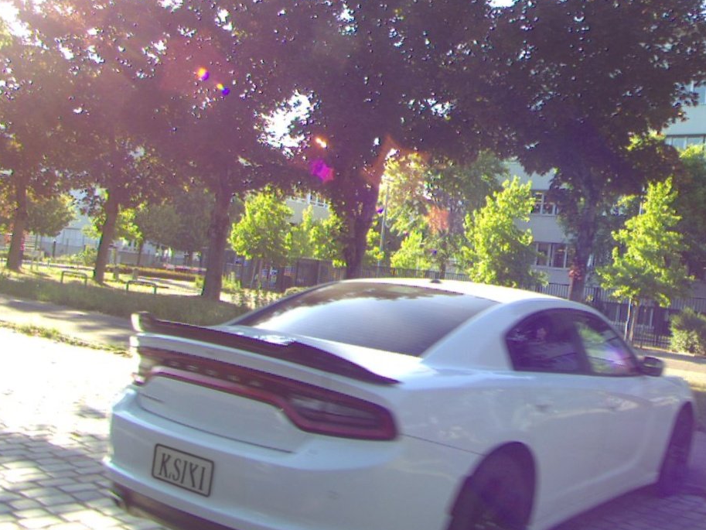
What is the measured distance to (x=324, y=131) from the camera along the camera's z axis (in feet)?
61.3

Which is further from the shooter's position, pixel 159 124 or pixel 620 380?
pixel 159 124

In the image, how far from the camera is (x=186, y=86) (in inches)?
901

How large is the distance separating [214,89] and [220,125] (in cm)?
112

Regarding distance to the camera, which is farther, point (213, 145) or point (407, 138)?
point (213, 145)

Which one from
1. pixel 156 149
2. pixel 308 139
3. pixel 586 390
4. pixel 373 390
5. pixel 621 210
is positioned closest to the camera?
pixel 373 390

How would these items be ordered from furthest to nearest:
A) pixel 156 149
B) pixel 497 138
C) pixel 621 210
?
1. pixel 621 210
2. pixel 156 149
3. pixel 497 138

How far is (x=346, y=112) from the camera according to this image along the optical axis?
18058 mm

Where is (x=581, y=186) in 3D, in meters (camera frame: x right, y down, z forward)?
(5.10, -1.70, 16.50)

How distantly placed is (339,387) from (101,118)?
22849mm

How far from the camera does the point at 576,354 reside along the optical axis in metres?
4.41

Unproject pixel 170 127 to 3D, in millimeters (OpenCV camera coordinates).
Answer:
(-5345, -3976, 24683)

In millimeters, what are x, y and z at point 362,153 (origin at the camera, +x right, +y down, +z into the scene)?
(284, -2555, 18703)

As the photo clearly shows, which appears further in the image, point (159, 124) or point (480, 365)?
point (159, 124)

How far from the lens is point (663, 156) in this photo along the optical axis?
16793mm

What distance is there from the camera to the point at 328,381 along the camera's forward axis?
3045 millimetres

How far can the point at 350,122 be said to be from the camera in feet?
58.7

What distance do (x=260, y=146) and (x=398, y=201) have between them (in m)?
28.9

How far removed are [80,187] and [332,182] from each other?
1474 centimetres

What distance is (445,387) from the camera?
3.28m

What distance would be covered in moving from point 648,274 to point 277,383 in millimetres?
28768

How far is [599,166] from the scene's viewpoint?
1720 cm

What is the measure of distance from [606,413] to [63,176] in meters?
28.1
